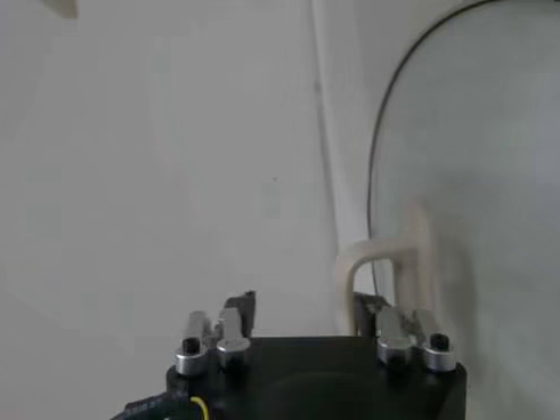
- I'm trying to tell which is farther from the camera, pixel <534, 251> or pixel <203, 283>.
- pixel <203, 283>
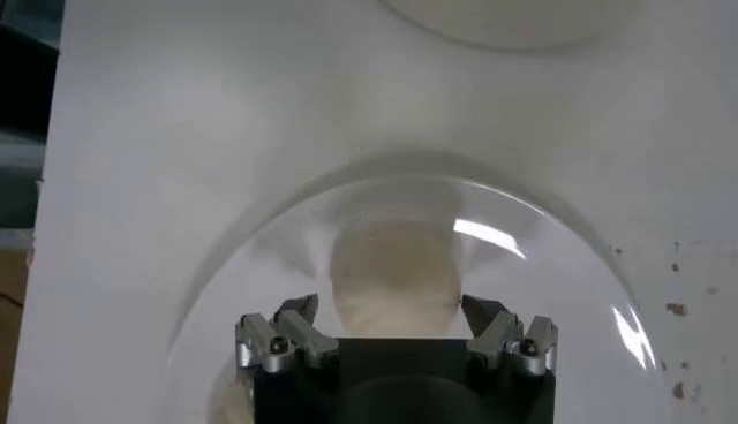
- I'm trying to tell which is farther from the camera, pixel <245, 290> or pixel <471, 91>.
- pixel <471, 91>
